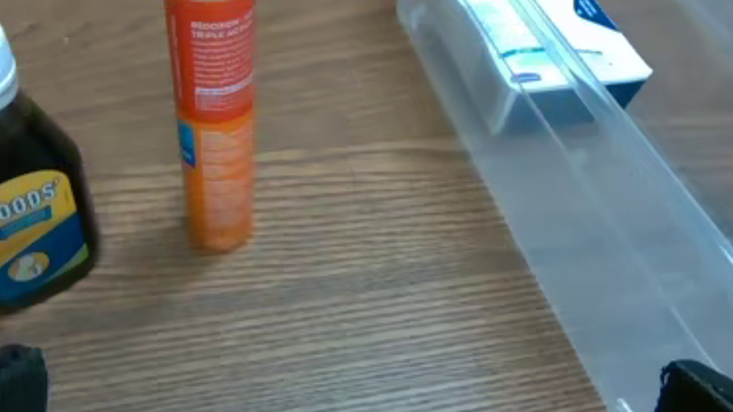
the box at pixel x=544, y=38 distance from the tube at pixel x=213, y=79 (inches)	4.5
camera-to-tube at pixel x=213, y=79 distance (inches)	7.5
distance from camera to the box at pixel x=544, y=38 (inches)	8.7
viewer distance to the point at x=14, y=261 (inches)	8.5
